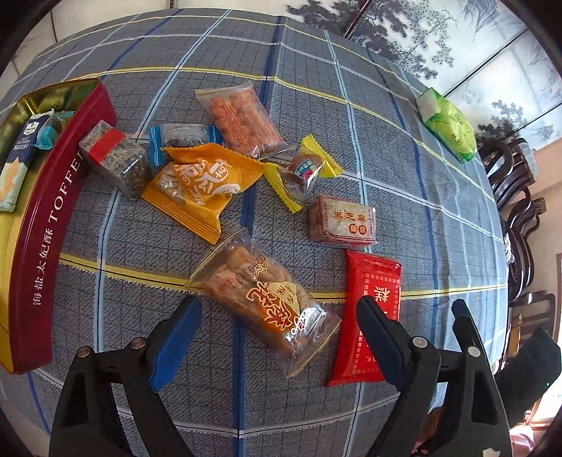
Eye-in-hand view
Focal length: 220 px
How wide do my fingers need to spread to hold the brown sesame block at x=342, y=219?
32 mm.

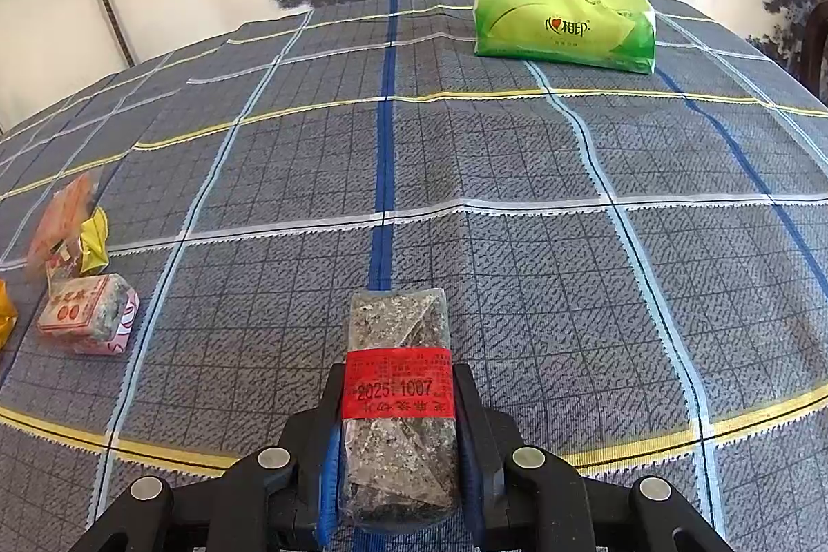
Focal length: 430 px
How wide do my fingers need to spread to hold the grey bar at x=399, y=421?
26 mm.

